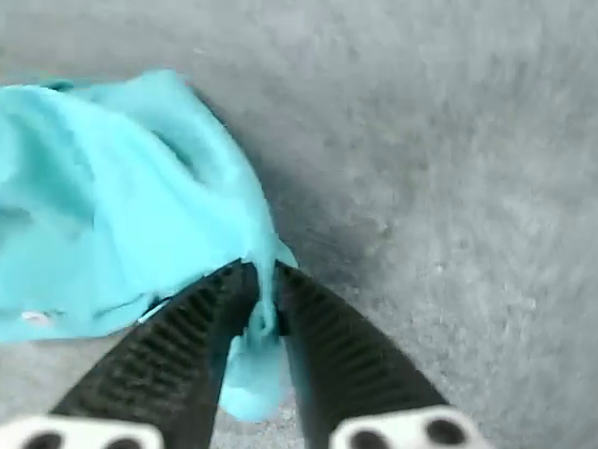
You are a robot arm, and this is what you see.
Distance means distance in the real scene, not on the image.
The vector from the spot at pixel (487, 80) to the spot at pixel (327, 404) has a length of 20 centimetres.
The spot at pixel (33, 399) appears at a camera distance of 29 centimetres.
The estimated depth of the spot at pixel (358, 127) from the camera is 25 centimetres.
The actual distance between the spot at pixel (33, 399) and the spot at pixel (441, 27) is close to 30 centimetres.
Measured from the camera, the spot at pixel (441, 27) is 23 centimetres away.
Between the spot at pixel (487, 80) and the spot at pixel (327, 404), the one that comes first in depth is the spot at pixel (327, 404).
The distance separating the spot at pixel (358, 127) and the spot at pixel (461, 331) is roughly 12 centimetres.
